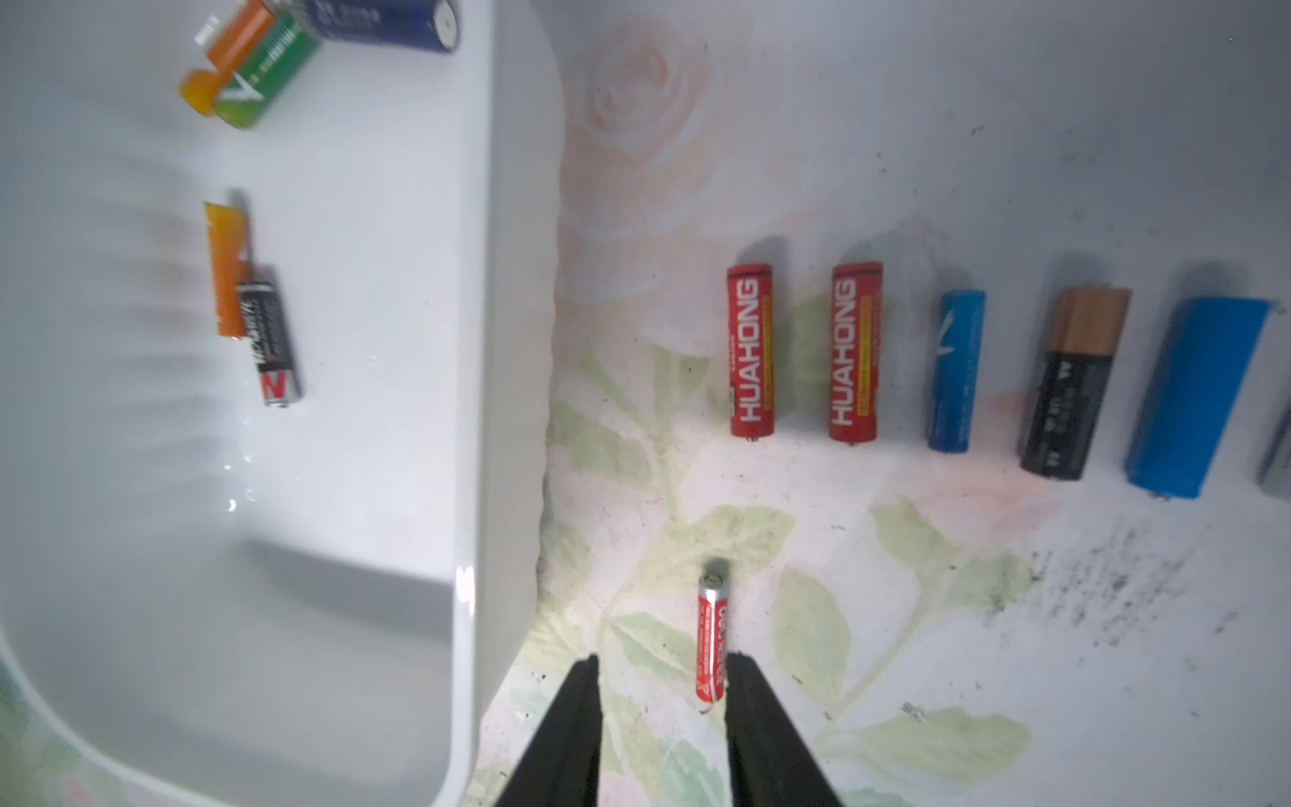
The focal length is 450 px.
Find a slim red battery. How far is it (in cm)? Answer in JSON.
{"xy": [710, 674], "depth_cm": 15.8}
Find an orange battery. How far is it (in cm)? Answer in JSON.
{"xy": [226, 220], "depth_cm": 16.0}
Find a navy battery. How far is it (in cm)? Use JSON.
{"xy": [961, 304], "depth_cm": 12.3}
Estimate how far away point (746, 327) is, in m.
0.131
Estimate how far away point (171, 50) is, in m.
0.155
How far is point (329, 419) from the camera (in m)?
0.175
